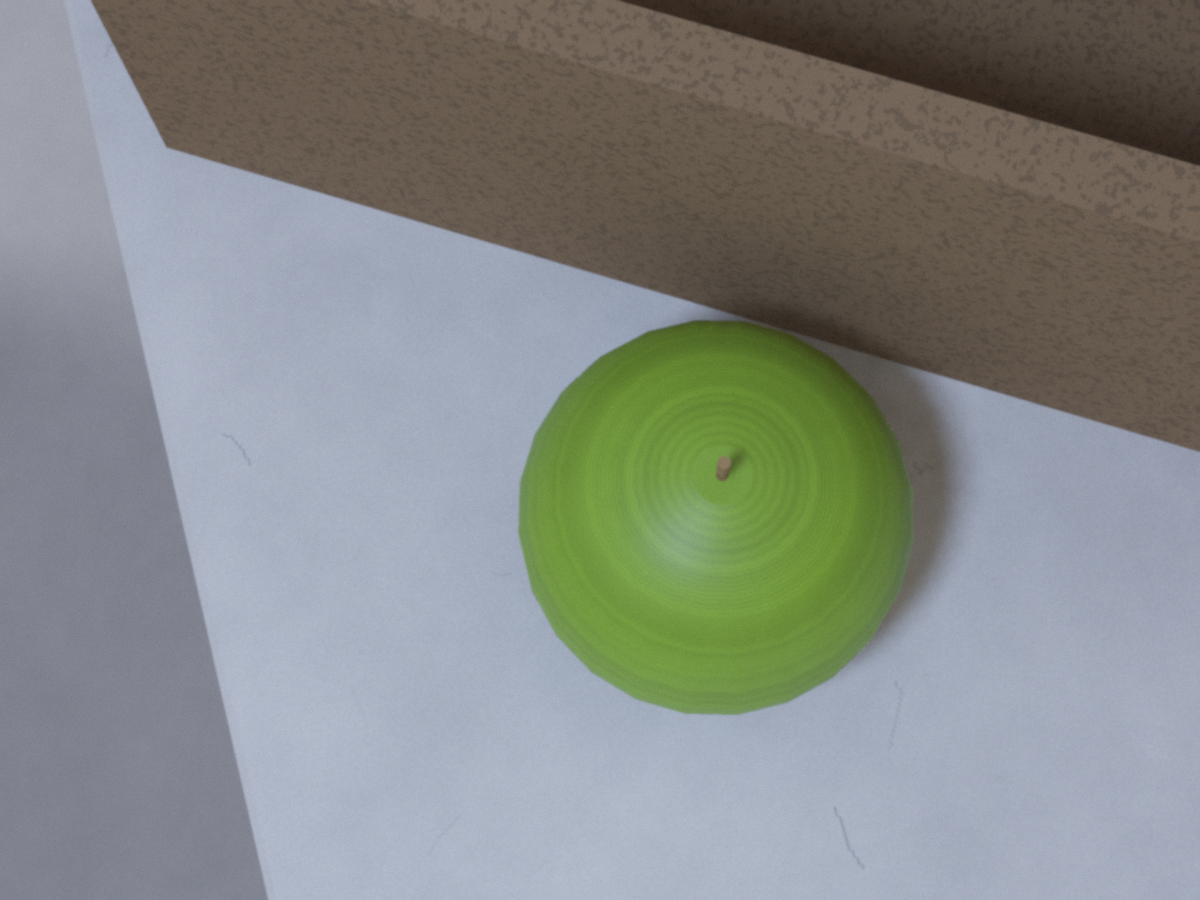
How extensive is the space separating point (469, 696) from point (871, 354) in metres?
0.12

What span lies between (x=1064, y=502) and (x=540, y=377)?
121 mm

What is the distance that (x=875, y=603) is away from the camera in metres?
0.47

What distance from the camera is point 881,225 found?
1.494ft

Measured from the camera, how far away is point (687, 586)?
45.2 cm

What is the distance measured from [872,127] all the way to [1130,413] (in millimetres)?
129

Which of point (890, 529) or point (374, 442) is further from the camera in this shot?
point (374, 442)

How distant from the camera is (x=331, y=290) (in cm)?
54.0

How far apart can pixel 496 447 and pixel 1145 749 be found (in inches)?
6.19

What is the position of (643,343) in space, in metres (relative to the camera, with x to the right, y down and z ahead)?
(0.009, -0.021, 0.476)

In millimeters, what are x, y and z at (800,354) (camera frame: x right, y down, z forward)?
(40, -19, 472)

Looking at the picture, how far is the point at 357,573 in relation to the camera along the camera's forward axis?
0.53m

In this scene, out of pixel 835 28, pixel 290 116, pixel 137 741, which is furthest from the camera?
pixel 137 741

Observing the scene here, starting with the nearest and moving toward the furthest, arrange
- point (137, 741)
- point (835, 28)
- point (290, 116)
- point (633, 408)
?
point (633, 408) → point (290, 116) → point (835, 28) → point (137, 741)

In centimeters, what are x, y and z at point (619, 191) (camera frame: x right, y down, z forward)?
(0.4, -5.3, 48.3)

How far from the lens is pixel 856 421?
0.47m

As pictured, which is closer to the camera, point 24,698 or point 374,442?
point 374,442

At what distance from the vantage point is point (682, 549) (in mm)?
451

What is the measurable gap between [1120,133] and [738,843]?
0.18m

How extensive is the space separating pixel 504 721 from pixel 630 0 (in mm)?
171

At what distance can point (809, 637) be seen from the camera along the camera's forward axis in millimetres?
460

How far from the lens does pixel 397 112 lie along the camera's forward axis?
0.48 metres

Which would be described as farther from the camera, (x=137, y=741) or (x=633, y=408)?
(x=137, y=741)
